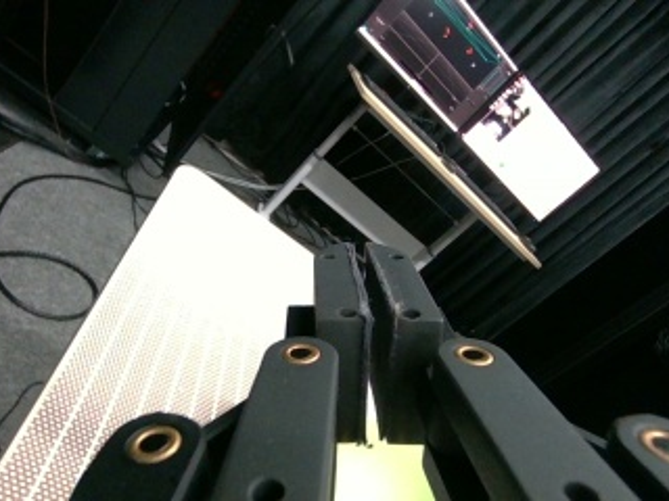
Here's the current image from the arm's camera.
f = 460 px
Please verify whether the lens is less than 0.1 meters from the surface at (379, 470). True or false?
False

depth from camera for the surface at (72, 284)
1.09 meters

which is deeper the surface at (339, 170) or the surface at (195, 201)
The surface at (339, 170)

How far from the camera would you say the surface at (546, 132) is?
1.99 meters

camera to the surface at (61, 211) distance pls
1.23 meters

